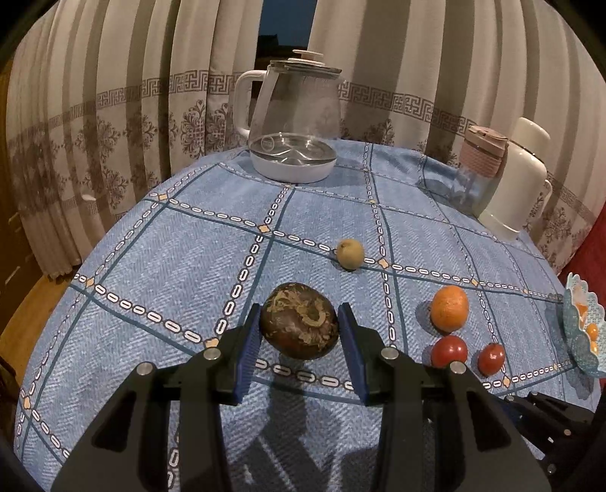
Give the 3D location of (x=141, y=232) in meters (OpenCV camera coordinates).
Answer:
(-0.157, -0.017, 0.191)

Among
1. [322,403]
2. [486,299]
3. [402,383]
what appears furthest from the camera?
[486,299]

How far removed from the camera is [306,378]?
0.437 feet

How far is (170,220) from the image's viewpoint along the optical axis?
21.1 cm

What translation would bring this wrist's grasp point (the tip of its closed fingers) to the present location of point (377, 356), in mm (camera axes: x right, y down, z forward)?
(29, 6, -52)

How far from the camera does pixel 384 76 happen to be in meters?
0.40

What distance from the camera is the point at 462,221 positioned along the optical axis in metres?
0.34

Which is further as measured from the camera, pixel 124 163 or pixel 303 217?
pixel 124 163

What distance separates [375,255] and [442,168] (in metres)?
0.37

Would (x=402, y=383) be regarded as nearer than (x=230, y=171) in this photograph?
Yes

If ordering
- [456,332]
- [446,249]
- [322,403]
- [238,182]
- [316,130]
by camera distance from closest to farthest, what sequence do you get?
1. [322,403]
2. [456,332]
3. [446,249]
4. [238,182]
5. [316,130]

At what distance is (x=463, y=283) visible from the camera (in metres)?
0.22

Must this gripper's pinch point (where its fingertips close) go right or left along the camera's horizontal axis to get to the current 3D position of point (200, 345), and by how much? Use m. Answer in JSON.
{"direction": "left", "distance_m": 0.066}

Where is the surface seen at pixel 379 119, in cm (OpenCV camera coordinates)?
(19.2, -31.6, 47.9)

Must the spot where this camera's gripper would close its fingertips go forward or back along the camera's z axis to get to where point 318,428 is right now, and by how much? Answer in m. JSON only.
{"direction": "back", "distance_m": 0.023}

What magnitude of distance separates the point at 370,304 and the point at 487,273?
196 millimetres

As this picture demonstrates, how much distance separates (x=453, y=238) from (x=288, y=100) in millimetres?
317

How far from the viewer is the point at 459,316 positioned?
15.3 cm

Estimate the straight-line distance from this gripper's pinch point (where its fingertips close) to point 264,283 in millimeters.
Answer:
61

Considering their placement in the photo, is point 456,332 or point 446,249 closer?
point 456,332

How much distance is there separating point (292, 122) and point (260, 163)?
0.294 feet

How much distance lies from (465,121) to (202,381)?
24.77 inches

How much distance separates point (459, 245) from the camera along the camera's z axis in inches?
10.73

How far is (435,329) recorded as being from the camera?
17.3 centimetres

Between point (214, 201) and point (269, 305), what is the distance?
186 millimetres

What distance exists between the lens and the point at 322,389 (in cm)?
12.8

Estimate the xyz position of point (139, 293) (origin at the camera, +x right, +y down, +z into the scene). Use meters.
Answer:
(-0.126, 0.035, 0.148)
